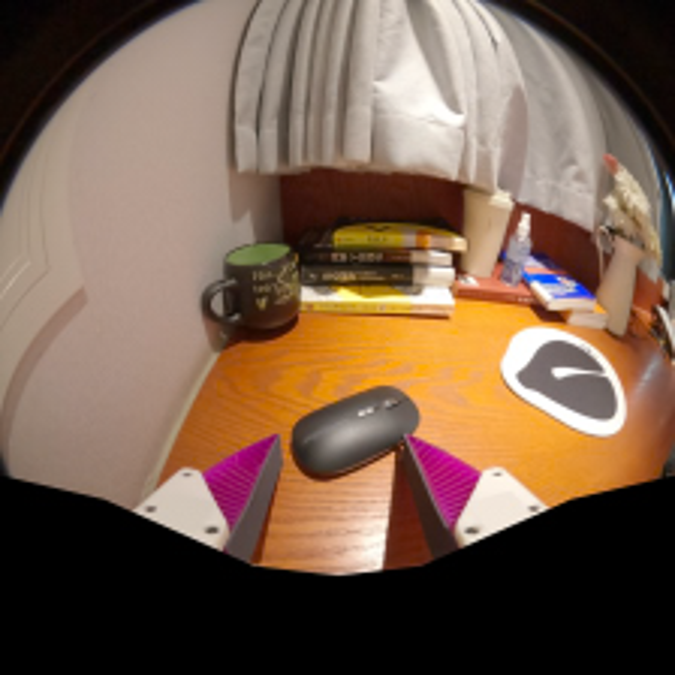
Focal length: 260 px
<question>What's the spatial distance between the point at column 206, row 272 and the point at column 200, row 423 in millimetres? Roughly is fine. Format: JSON</question>
<answer>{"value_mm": 162}</answer>
<question>Judging from the image, how far is the point at column 348, row 152 from the point at column 549, row 305 in millimetres? Roughly is fine. Format: JSON</question>
<answer>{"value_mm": 380}</answer>
<question>Ranking the point at column 200, row 423 and the point at column 411, row 230 by distance from the camera, which comes out farther? Format: JSON</question>
<answer>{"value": "point at column 411, row 230"}</answer>
<question>What's the camera's distance to the point at column 462, row 351 in millimetres? Roughly is fine. Format: JSON</question>
<answer>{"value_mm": 295}</answer>
<question>What is the depth value of the point at column 450, row 531 in millimetres? Roughly is fine. Format: JSON</question>
<answer>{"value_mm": 62}</answer>
